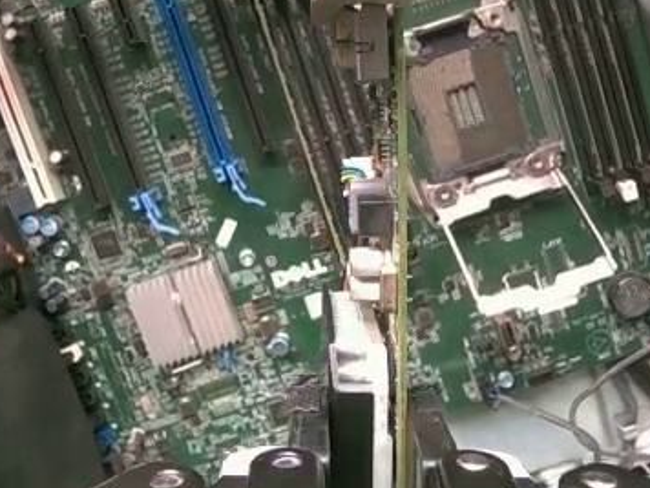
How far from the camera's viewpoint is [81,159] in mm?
326

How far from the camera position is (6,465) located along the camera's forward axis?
0.26 meters

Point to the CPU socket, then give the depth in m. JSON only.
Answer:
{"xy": [481, 110], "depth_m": 0.336}

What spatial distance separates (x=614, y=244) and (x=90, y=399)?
26.7cm

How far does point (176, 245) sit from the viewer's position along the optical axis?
343 mm

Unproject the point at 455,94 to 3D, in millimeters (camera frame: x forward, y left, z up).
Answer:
(334, -61, 71)

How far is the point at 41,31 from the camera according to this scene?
0.32 meters

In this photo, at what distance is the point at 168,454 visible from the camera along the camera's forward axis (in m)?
0.36

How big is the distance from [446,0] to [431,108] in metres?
0.05

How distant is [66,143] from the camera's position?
33.3cm

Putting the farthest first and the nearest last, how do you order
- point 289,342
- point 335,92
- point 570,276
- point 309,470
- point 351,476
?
point 289,342 > point 335,92 > point 570,276 > point 351,476 > point 309,470

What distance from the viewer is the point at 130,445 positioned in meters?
0.35

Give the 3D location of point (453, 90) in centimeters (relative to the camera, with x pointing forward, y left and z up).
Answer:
(33.4, -6.0, 7.2)

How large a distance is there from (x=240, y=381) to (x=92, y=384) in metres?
0.07

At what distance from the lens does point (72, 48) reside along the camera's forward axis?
0.33 m

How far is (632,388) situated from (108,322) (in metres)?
0.27

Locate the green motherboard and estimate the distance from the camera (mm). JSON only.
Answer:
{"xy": [181, 110], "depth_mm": 333}

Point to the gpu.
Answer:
(371,295)

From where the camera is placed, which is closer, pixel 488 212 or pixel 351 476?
pixel 351 476

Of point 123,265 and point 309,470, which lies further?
point 123,265
